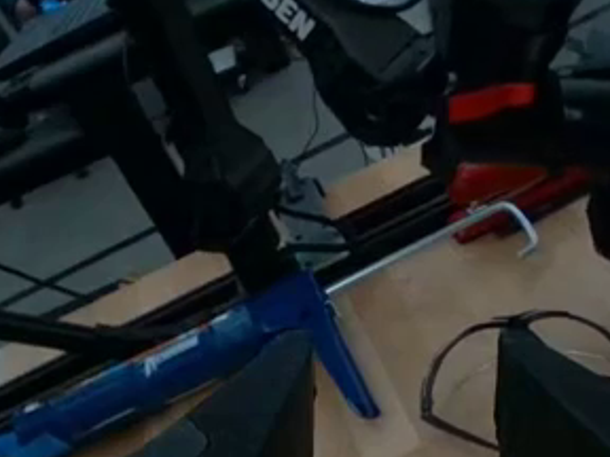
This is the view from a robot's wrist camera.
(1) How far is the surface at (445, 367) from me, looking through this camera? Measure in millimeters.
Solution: It's 527mm away.
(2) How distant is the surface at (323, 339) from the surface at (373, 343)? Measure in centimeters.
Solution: I'd say 4.7cm.
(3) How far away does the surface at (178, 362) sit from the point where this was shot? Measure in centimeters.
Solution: I'd estimate 59.4cm.
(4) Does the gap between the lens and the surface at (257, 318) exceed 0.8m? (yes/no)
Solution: no
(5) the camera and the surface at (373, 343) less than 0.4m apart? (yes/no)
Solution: no
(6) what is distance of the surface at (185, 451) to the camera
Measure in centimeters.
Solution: Somewhere near 6.7cm.
